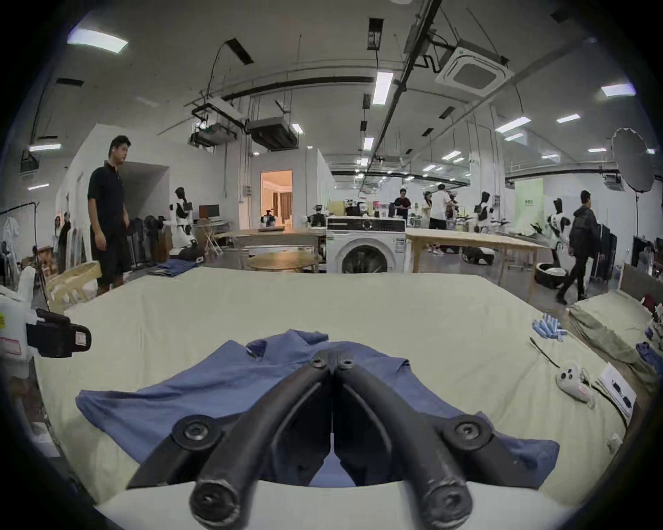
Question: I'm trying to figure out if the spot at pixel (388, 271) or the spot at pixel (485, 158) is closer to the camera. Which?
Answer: the spot at pixel (388, 271)

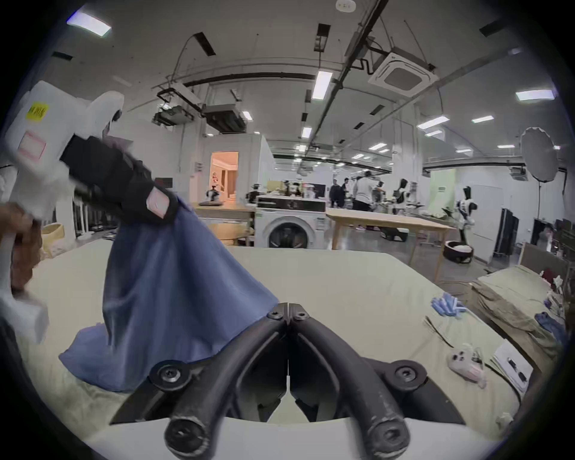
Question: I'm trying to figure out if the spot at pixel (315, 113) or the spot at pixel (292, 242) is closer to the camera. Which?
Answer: the spot at pixel (292, 242)

